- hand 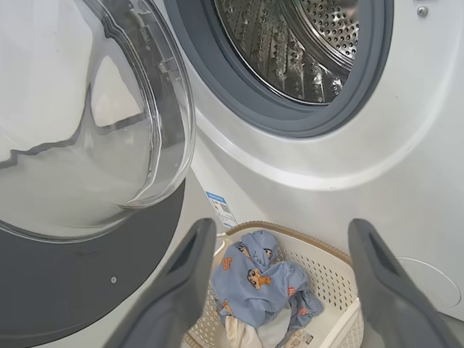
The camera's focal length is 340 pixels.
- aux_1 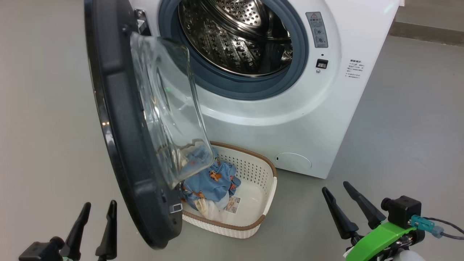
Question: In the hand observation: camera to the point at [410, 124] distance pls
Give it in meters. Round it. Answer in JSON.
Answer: {"result_m": 0.31}

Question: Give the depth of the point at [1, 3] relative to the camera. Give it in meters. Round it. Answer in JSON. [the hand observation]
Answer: {"result_m": 0.28}

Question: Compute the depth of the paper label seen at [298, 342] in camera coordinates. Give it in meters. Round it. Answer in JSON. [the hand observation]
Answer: {"result_m": 0.50}

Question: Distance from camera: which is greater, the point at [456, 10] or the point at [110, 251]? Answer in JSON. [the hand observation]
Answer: {"result": "point at [110, 251]"}

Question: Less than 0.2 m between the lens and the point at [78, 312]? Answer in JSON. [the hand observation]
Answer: {"result": false}

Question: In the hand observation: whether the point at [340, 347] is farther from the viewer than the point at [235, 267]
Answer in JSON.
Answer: {"result": false}

